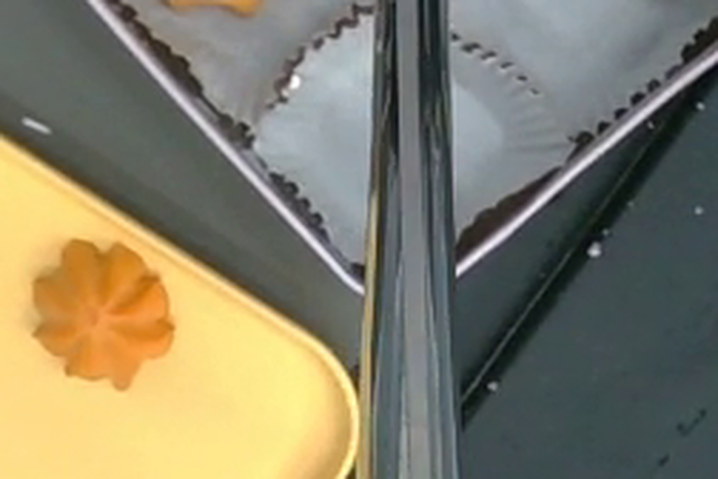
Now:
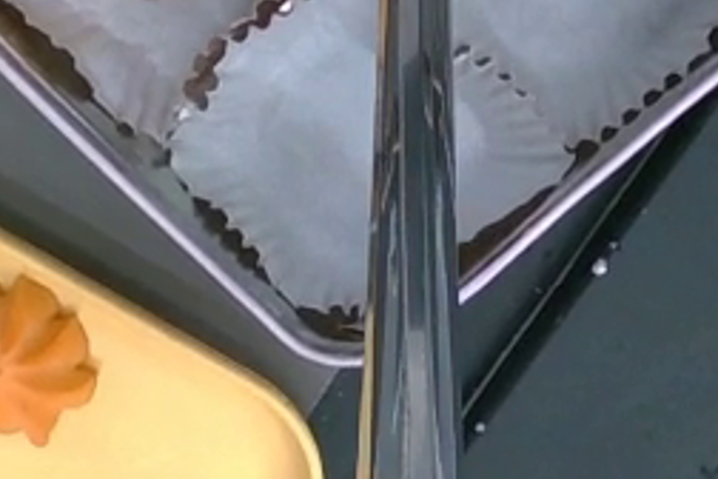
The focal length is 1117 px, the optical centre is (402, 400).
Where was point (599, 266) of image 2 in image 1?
[594, 249]
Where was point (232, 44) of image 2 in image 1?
[310, 52]
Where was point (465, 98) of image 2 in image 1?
[484, 99]
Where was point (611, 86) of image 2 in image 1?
[605, 90]
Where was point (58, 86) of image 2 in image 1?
[179, 84]
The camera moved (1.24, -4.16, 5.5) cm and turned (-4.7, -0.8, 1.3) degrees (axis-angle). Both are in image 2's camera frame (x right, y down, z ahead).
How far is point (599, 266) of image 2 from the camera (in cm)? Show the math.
In image 1: (594, 249)
Lens distortion: small
Without the rotation = (594, 249) rotated by (4.7, 0.8, -1.3) degrees = (608, 149)
Disparity in y = 149 - 266 = -117 px
Pixels from centre = 149 - 400 = -251 px
Depth = (focal length * move down - pixels from centre * move ahead) / disparity = (1117 * (-4.16) - (-251) * 5.5) / (-117) = (-4646.72 - (-1380.5)) / (-117) = -3266.22 / (-117) = 27.9 cm
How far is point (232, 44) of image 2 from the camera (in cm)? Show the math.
In image 1: (310, 52)
Lens distortion: small
Without the rotation = (310, 52) rotated by (4.7, 0.8, -1.3) degrees = (314, -49)
Disparity in y = -49 - 44 = -93 px
Pixels from centre = -49 - 400 = -449 px
Depth = (focal length * move down - pixels from centre * move ahead) / disparity = (1117 * (-4.16) - (-449) * 5.5) / (-93) = (-4646.72 - (-2469.5)) / (-93) = -2177.22 / (-93) = 23.4 cm
